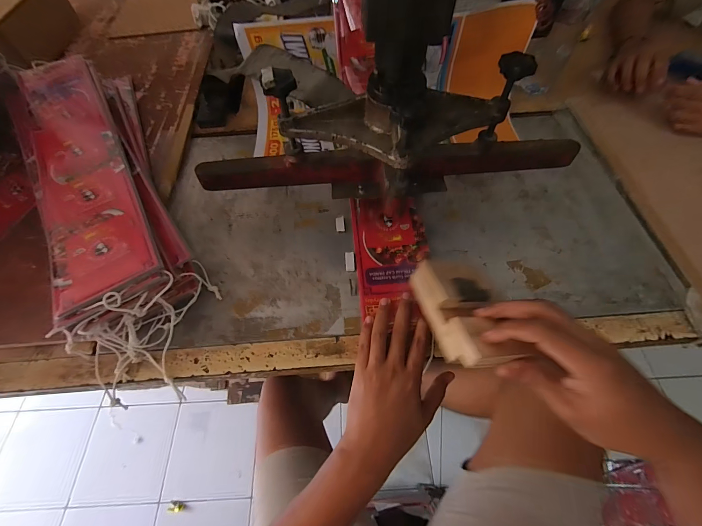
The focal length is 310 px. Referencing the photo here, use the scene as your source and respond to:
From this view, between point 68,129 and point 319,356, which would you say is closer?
point 319,356

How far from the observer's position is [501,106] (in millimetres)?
349

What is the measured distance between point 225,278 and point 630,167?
0.67 m

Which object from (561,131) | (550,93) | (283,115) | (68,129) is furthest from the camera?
(550,93)

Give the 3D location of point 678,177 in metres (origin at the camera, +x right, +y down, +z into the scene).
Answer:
(0.523, -0.136, 0.501)

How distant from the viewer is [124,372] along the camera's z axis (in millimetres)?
370

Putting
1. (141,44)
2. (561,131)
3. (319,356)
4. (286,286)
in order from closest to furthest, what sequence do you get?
(319,356), (286,286), (561,131), (141,44)

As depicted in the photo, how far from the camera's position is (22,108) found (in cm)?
53.5

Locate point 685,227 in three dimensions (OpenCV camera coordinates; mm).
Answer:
(480, -50, 450)

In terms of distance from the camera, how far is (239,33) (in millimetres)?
516

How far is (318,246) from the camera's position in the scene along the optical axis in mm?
457

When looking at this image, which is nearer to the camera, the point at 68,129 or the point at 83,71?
the point at 68,129

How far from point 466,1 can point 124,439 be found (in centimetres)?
160.6

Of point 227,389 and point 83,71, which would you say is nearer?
point 83,71

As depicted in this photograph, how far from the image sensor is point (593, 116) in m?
0.58

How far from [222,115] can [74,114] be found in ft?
0.75

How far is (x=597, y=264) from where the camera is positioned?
16.97 inches

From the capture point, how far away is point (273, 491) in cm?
53.8

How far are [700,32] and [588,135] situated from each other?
63.9cm

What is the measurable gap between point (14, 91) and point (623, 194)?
1.05m

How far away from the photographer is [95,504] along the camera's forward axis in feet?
3.46

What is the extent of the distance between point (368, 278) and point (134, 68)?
73.0 centimetres

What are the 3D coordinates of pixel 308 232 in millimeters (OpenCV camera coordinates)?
(-64, -46, 471)
